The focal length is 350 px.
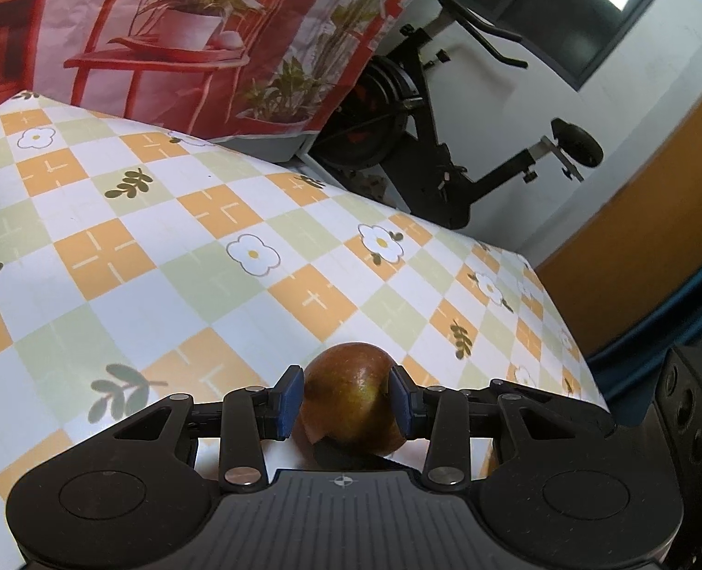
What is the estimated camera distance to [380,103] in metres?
1.144

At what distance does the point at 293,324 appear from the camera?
0.235 m

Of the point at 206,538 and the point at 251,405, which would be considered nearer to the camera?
the point at 206,538

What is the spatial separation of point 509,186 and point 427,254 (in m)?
1.140

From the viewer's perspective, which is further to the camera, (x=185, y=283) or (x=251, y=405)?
(x=185, y=283)

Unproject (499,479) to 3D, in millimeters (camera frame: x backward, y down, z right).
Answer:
(-55, 38, 29)

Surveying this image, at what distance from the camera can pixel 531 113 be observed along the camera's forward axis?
113.0 centimetres

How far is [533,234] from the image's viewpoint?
1331mm

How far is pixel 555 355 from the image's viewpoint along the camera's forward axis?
0.442 meters

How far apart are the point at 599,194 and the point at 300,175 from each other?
133.1 centimetres

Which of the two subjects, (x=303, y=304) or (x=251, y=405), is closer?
(x=251, y=405)

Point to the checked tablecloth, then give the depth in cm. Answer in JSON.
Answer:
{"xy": [176, 257], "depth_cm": 21.5}

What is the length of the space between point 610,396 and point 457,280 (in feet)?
2.367

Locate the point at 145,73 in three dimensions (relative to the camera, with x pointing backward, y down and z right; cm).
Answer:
(-49.5, -42.0, -40.0)

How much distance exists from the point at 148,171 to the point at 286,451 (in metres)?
0.247

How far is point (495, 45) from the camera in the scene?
3.551 ft

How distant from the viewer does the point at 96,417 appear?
0.127 m

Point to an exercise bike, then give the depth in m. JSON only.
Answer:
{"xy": [424, 133], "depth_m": 1.138}

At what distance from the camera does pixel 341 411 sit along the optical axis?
0.146 meters

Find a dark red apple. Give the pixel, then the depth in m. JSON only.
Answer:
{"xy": [351, 391], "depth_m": 0.148}
